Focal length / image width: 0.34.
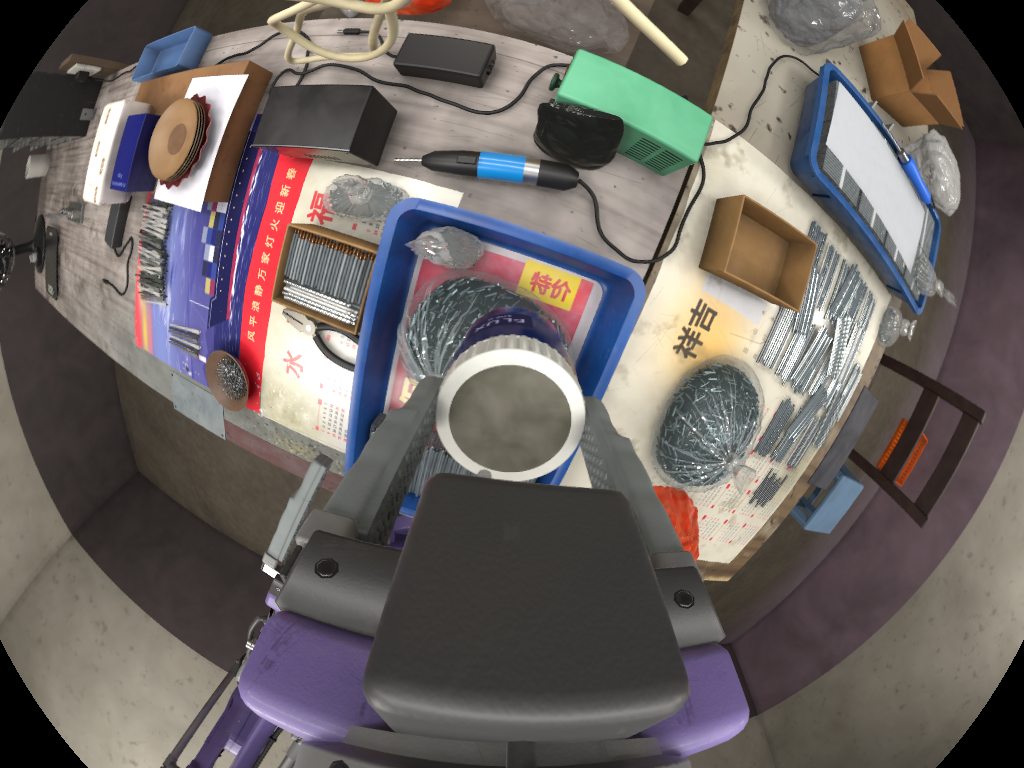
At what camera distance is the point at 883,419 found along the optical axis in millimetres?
1298

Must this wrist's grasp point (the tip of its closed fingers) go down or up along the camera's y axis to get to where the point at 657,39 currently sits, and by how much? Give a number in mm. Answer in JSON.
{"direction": "up", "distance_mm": 139}

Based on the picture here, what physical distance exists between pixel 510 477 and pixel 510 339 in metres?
0.066

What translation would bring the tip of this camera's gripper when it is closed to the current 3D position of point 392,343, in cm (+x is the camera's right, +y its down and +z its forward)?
(-14.4, -5.8, 23.0)

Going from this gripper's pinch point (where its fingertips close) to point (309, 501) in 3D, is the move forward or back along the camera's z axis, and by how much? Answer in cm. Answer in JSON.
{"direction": "forward", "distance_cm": 3.1}

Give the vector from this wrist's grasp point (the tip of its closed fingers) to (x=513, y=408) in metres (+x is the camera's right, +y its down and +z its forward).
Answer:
(0.001, 0.002, -0.021)

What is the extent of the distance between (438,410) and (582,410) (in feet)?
0.206

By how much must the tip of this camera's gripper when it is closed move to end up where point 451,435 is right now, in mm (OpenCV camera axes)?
(-27, 14, -15)

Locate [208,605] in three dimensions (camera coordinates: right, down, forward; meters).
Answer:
(-1.882, 1.373, 1.218)

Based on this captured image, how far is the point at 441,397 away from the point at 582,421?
62mm

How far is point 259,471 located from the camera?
4.740ft

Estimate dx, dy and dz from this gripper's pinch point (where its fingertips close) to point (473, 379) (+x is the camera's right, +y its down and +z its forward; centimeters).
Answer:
(-1.5, -1.1, -2.6)

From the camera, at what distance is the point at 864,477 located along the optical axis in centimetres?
147.8

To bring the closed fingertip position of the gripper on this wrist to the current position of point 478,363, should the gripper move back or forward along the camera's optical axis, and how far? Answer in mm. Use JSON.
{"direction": "back", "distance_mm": 29}

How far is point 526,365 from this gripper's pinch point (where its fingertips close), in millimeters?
34

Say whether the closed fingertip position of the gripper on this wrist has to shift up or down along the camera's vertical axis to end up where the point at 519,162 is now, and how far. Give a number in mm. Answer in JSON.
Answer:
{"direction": "up", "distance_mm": 233}

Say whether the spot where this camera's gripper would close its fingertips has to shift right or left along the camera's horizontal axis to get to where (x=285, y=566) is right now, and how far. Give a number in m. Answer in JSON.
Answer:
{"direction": "left", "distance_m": 0.047}

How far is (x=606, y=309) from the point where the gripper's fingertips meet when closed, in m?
0.248

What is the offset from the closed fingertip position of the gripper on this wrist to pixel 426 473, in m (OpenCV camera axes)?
(-0.109, 0.106, 0.254)

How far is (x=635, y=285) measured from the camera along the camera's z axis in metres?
0.312
